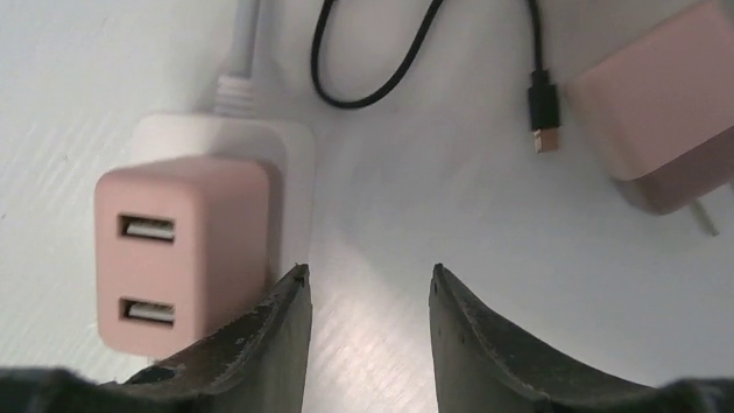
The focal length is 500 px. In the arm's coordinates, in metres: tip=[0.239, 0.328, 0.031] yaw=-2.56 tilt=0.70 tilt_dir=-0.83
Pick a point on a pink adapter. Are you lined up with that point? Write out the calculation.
Pink adapter: pixel (675, 106)
Where the gripper would land if lowered straight down: (381, 252)
Offset right in the picture ≈ 0.081 m
Offset up in the picture ≈ 0.050 m
Picture right, in the arm's axes = (cos(yaw), sin(yaw)) = (cos(-2.56), sin(-2.56)) = (-0.836, -0.549)
Picture up, in the arm's axes = (-sin(yaw), cos(yaw)) = (0.549, -0.836)
Move = offset right * picture right + offset up * picture up = 0.081 * (-0.836, -0.549) + 0.050 * (0.549, -0.836) = (-0.040, -0.086) m
Goal = tip + move = (0.239, 0.328) + (-0.040, -0.086) = (0.199, 0.242) m
Distance to move = sqrt((-0.040)^2 + (-0.086)^2) = 0.095 m
Lined up (within 0.02 m)? 0.095 >= 0.02, so no
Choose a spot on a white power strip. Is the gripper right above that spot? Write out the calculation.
White power strip: pixel (174, 135)
Where the gripper would land if lowered straight down: (381, 252)
Offset right in the picture ≈ -0.056 m
Offset up in the picture ≈ 0.040 m
Picture right, in the arm's axes = (cos(yaw), sin(yaw)) = (cos(-2.56), sin(-2.56)) = (-0.836, -0.549)
Picture up, in the arm's axes = (-sin(yaw), cos(yaw)) = (0.549, -0.836)
Move = offset right * picture right + offset up * picture up = -0.056 * (-0.836, -0.549) + 0.040 * (0.549, -0.836) = (0.069, -0.003) m
Goal = tip + move = (0.239, 0.328) + (0.069, -0.003) = (0.308, 0.325) m
Distance to move = sqrt(0.069^2 + (-0.003)^2) = 0.069 m
Lined up (within 0.02 m)? 0.069 >= 0.02, so no
